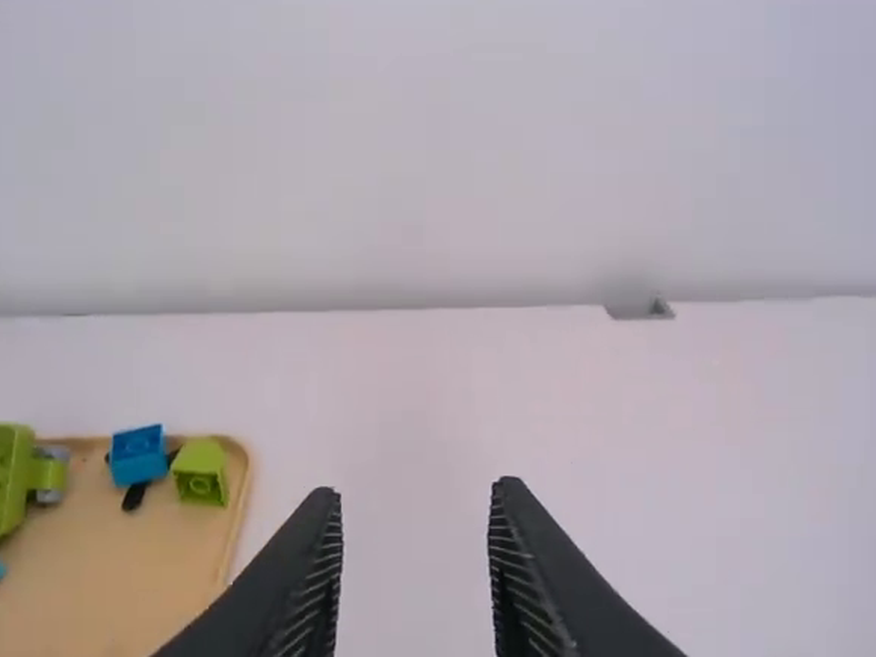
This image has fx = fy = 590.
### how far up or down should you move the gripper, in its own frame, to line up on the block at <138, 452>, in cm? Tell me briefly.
It's 18.2 centimetres down in the gripper's frame.

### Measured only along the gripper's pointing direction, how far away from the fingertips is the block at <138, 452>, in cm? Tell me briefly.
That'd be 22.6 centimetres.

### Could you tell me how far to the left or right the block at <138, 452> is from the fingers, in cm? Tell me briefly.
My estimate is 17.9 centimetres left.

